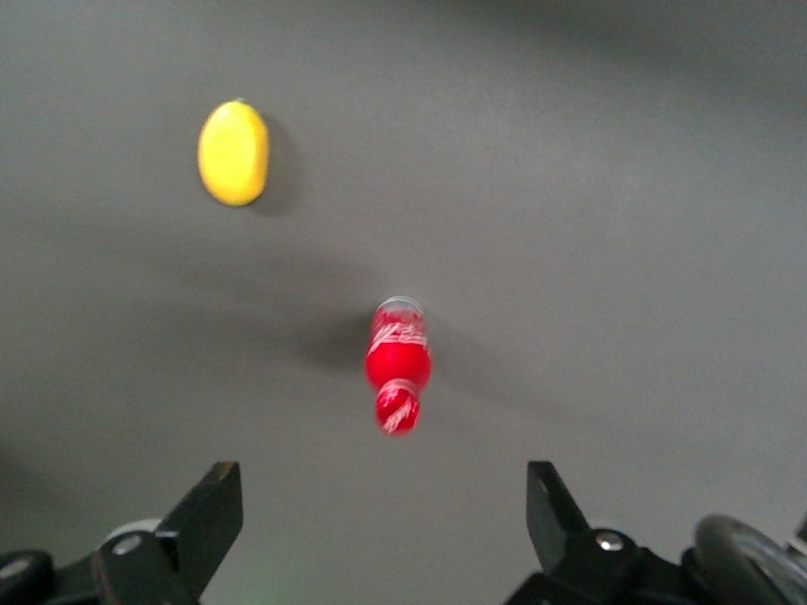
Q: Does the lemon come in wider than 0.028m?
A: yep
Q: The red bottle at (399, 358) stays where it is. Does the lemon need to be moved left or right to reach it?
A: right
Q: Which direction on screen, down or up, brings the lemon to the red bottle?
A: down
